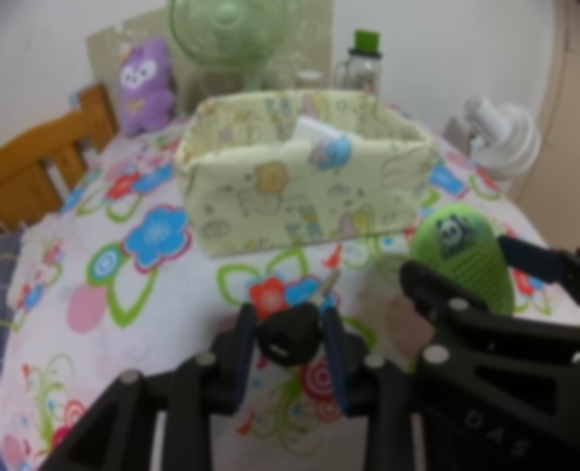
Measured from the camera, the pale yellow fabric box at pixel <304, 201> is 17.9 centimeters away.
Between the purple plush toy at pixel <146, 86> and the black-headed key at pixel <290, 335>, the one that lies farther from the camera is the purple plush toy.
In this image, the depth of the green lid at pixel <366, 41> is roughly 37.7 centimeters.
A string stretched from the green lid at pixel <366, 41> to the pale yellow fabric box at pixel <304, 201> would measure 43.7 centimeters.
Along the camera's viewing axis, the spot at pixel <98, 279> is 19.5 centimeters out.
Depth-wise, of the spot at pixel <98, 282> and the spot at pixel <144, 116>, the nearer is the spot at pixel <98, 282>.
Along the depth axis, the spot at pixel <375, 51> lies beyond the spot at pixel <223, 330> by 22.6 centimeters.
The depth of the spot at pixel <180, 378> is 6.0 centimeters.
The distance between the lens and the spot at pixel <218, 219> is 17.5 centimeters.
